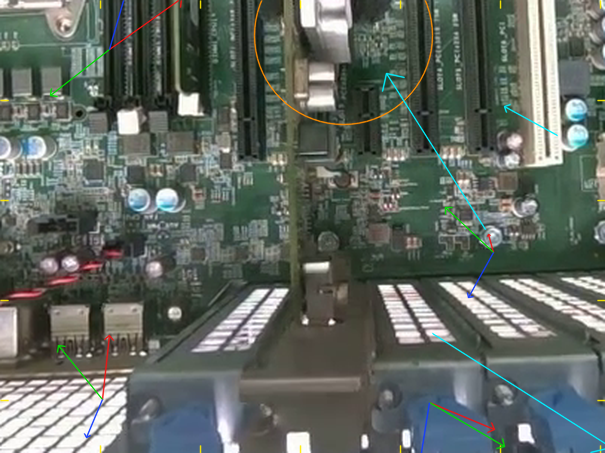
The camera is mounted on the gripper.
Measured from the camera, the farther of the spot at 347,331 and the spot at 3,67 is the spot at 3,67.
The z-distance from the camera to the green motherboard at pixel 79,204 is 21.8 cm.
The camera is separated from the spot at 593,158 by 20.3 cm.
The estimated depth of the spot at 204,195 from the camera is 21.4 cm.
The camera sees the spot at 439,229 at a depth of 20.9 cm.
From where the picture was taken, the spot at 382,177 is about 20.9 cm away.
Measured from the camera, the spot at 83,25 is 21.4 cm away.
